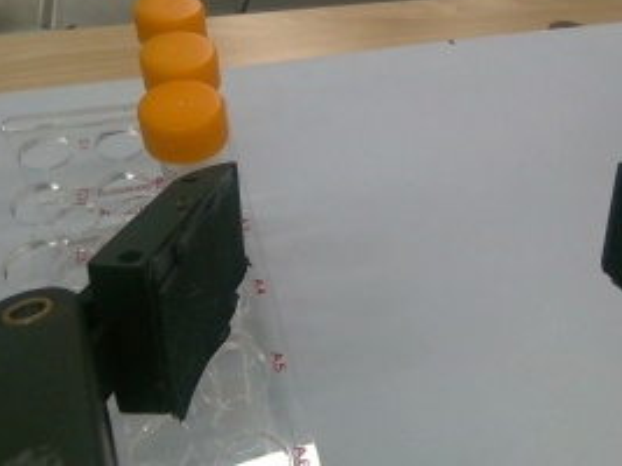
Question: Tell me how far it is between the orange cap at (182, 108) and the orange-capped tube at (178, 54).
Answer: around 2.4 cm

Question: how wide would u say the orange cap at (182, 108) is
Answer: around 2.0 cm

